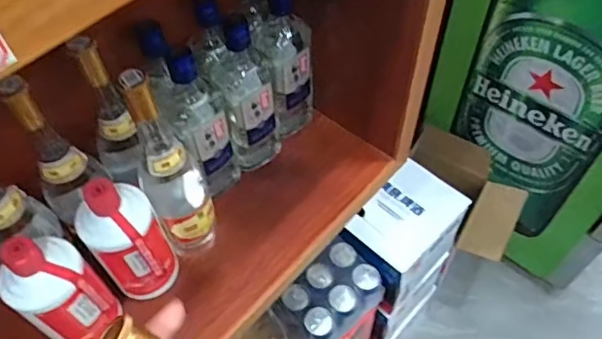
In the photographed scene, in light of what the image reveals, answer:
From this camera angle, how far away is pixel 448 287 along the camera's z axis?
165.1 centimetres

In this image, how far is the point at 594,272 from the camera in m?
1.777

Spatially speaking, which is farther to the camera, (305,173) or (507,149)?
(507,149)

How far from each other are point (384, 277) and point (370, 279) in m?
0.035

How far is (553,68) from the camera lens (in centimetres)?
113.3

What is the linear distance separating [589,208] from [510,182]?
0.674 feet

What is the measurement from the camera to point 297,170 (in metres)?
0.768

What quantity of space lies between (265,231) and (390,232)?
0.488 m

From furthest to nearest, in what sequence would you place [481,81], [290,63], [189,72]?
1. [481,81]
2. [290,63]
3. [189,72]

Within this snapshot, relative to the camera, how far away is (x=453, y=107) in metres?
1.426

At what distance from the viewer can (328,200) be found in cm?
72.3

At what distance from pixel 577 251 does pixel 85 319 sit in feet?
4.517

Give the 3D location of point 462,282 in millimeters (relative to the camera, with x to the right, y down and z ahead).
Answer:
(514, 360, 1668)

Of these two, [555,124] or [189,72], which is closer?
[189,72]

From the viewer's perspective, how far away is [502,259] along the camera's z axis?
1643 millimetres

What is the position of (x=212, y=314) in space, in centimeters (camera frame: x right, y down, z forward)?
(-10.5, 17.1, 61.9)

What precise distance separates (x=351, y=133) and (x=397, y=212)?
391 mm

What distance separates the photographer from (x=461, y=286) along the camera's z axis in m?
1.667

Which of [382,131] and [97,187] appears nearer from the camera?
[97,187]

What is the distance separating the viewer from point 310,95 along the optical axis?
0.781 m

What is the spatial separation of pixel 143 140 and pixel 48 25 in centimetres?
31.5

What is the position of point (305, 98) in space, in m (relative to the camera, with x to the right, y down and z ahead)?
(0.007, -0.104, 0.772)

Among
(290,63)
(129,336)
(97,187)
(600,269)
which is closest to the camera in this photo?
(129,336)
